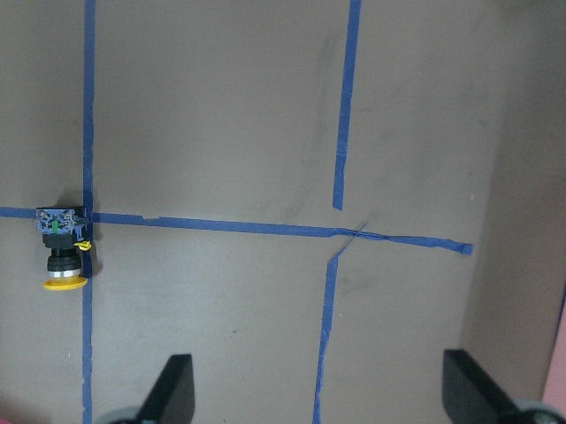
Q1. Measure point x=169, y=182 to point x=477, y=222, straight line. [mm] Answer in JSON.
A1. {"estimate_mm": 300}

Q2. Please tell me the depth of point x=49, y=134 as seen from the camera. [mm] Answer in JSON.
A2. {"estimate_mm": 391}

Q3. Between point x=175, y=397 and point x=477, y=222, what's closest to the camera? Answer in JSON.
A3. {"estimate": "point x=175, y=397"}

